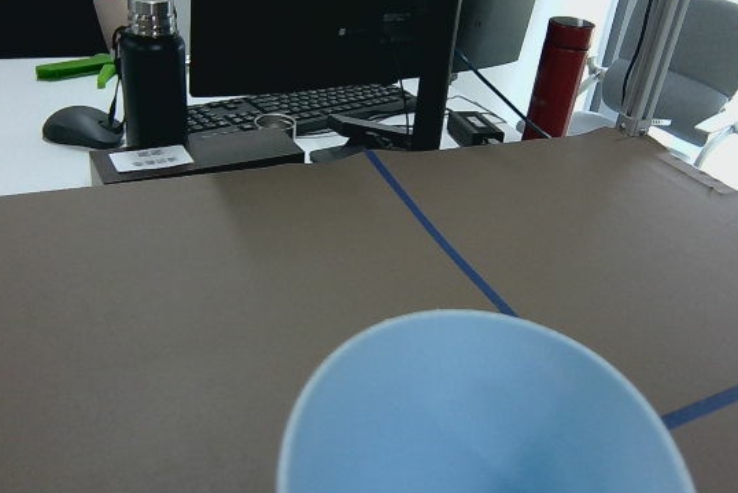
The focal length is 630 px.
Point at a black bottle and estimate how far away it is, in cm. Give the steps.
Pixel: (150, 43)
Edges: (121, 70), (184, 68)
Size in the image = sqrt((184 - 121)**2 + (70 - 68)**2) = 63 px
Real size ~ 6.6 cm
Distance = focal length * real size / size in the image = 630 * 6.6 / 63 = 66.0 cm
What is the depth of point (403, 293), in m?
0.477
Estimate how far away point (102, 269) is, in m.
0.457
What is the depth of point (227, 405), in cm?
36.0
